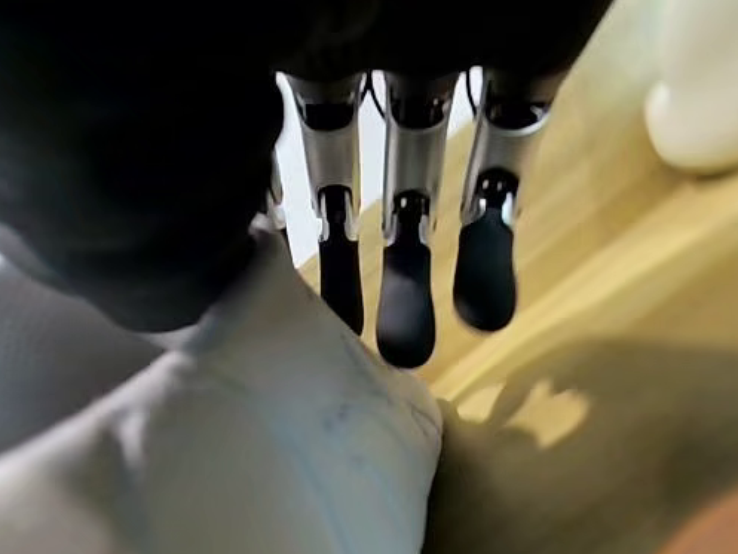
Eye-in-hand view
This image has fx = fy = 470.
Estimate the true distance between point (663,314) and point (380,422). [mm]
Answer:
Looks like 82mm.
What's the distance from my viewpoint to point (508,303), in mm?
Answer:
It's 100mm away.
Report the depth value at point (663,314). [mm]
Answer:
Around 125mm.
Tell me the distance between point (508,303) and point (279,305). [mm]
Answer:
Close to 49mm.
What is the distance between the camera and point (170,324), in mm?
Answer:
Roughly 64mm from the viewpoint.
